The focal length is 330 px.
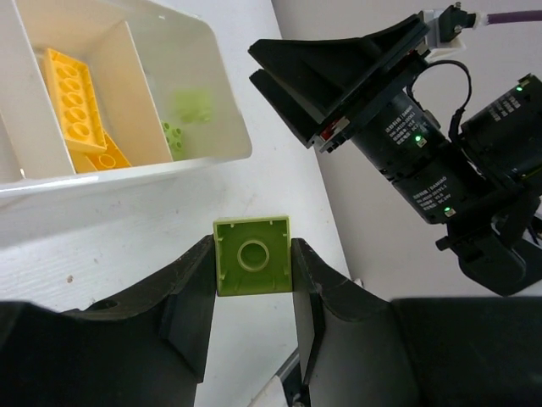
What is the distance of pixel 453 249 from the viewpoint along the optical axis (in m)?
0.276

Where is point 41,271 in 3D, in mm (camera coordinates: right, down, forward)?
(-169, 46, 238)

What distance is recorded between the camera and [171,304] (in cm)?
7.6

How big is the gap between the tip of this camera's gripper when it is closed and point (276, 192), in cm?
39.9

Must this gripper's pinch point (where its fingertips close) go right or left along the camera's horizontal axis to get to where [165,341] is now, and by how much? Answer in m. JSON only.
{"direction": "left", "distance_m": 0.017}

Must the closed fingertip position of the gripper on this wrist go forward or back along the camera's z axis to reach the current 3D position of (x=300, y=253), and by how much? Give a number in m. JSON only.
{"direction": "back", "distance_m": 0.030}

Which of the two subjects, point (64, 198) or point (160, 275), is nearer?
point (160, 275)

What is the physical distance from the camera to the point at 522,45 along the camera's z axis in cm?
56.8

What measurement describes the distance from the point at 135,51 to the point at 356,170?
555 mm

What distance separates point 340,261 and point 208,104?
467mm

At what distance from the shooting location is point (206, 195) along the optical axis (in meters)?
0.404

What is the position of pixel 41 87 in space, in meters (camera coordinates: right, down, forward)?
(-0.141, -0.074, 0.200)

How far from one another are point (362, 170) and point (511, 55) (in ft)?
1.073

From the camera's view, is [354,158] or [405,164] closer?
[405,164]

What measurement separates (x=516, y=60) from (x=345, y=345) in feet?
2.383

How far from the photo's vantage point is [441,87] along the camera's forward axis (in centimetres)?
63.3

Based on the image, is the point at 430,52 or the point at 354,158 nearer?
the point at 430,52

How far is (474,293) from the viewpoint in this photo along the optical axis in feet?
2.152

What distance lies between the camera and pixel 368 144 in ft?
0.883

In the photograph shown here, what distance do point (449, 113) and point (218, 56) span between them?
0.497 meters

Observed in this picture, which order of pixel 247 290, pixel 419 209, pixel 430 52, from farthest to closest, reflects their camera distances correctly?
1. pixel 419 209
2. pixel 430 52
3. pixel 247 290

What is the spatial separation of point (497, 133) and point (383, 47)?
101mm

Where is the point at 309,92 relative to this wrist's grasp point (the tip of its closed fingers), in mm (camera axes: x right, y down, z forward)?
(32, -100, 90)

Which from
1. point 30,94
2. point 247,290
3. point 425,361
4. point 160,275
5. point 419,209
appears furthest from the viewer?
point 419,209

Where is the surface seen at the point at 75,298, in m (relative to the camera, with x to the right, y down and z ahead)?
(-0.152, 0.070, 0.253)

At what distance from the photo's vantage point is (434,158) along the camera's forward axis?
0.259m

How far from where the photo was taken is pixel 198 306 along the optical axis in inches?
4.03
